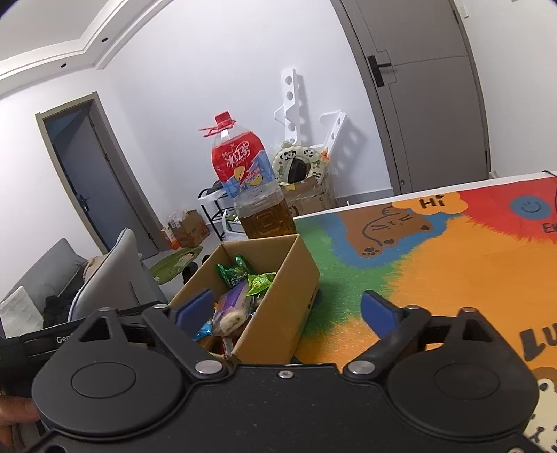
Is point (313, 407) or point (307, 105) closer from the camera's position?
point (313, 407)

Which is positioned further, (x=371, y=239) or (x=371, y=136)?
(x=371, y=136)

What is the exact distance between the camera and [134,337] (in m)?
0.076

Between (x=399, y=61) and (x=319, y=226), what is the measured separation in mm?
1535

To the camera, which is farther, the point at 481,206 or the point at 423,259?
the point at 481,206

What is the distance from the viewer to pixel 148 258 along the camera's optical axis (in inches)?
109.68

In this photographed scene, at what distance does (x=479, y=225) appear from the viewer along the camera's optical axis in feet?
1.156

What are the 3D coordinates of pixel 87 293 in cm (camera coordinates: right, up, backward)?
(-37.3, -11.9, -37.4)

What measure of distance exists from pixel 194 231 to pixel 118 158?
115.3cm

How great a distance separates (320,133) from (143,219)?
6.787 feet

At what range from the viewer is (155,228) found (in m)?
2.653

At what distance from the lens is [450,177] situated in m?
1.672

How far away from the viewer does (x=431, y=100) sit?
1.425m

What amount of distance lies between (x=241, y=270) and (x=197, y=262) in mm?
1976

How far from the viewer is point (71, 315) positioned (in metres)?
0.339

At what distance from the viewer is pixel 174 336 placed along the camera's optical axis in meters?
0.069

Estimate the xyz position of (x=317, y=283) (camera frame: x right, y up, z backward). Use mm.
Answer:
(44, -75, -362)

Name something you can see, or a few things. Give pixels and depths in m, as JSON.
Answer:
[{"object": "cartoon mat", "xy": [452, 261], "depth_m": 0.325}]
